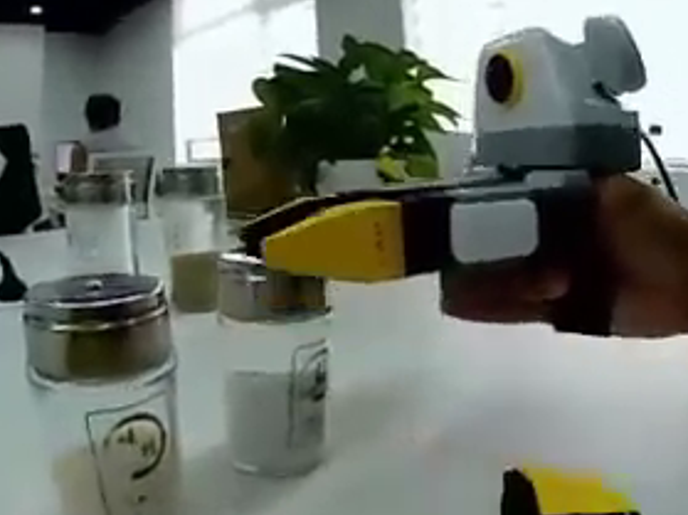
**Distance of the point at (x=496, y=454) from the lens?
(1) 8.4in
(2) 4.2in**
1

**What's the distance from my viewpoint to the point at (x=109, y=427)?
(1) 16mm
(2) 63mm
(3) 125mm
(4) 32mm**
3

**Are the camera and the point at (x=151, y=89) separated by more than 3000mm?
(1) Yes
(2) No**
1

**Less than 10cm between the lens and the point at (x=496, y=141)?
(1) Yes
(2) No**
2

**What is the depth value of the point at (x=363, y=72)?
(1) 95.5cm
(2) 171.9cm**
1

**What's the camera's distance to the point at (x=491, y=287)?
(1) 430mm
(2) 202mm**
2

